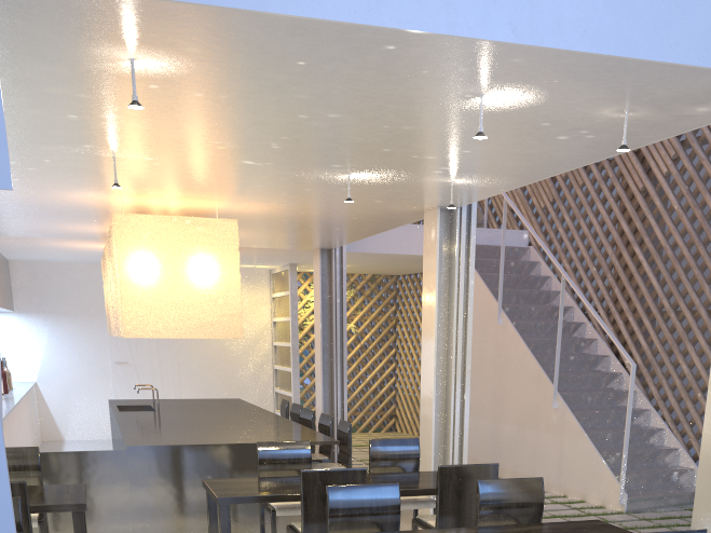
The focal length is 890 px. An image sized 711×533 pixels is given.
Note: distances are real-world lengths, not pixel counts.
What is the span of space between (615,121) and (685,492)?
2509 millimetres

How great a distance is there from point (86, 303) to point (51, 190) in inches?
142

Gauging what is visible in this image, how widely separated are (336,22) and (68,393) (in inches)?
226

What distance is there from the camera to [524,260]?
5.90m

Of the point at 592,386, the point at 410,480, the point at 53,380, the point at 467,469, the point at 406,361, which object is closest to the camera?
the point at 467,469

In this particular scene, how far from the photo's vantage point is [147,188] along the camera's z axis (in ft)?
11.1

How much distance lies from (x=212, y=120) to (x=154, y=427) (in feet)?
6.66

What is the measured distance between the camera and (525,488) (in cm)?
233

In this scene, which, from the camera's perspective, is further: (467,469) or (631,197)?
(631,197)

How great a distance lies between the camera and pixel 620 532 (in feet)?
6.86

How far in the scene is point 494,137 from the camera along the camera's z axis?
2464 millimetres

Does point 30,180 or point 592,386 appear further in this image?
point 592,386

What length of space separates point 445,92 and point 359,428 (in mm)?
5756

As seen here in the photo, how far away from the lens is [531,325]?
517cm

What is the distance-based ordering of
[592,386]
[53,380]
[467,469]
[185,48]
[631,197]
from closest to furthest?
[185,48]
[467,469]
[592,386]
[631,197]
[53,380]

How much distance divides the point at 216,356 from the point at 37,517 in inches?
174

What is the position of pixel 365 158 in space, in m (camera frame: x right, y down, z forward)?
(0.03, -0.27, 2.77)

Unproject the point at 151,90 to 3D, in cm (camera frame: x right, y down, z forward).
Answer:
(-40, -32, 210)

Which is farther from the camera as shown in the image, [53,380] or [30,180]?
[53,380]

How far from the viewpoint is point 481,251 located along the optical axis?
578 centimetres

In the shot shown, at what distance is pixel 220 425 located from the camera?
4165mm

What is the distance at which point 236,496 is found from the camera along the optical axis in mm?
2580

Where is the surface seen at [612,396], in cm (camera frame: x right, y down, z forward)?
(134, 62, 476)
